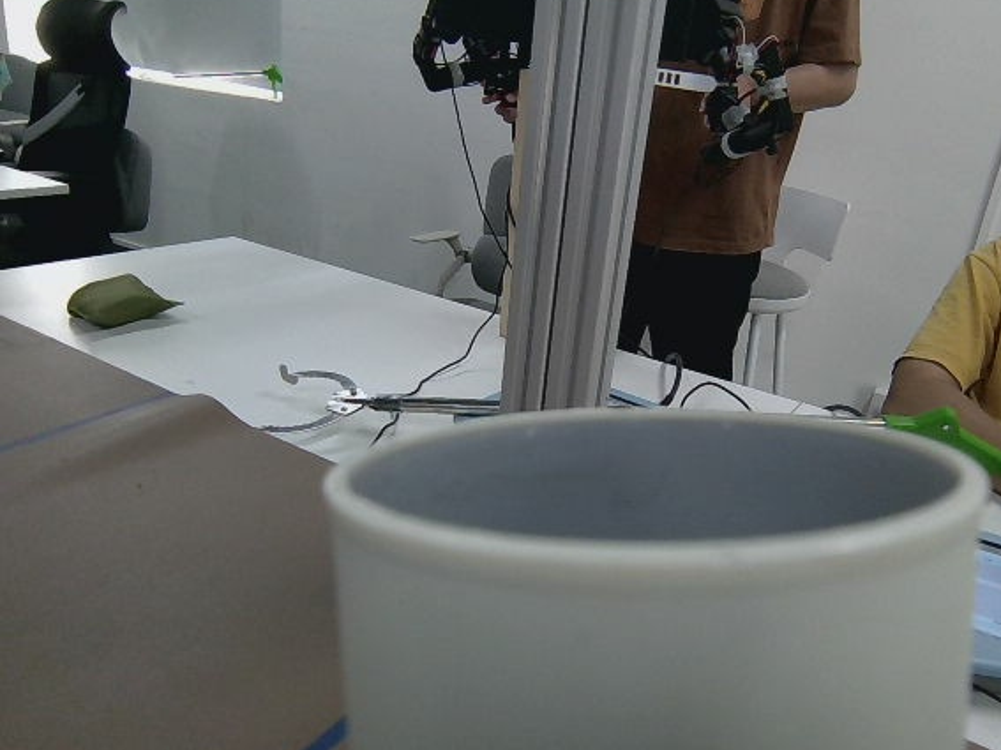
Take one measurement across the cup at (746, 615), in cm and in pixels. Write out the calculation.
Actual span ≈ 6.9 cm
Opposite edges: (341, 615), (970, 615)
Apparent span = 970 − 341 = 629 px
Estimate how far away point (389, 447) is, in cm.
13.3
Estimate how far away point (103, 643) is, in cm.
44.2
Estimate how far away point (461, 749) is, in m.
0.078
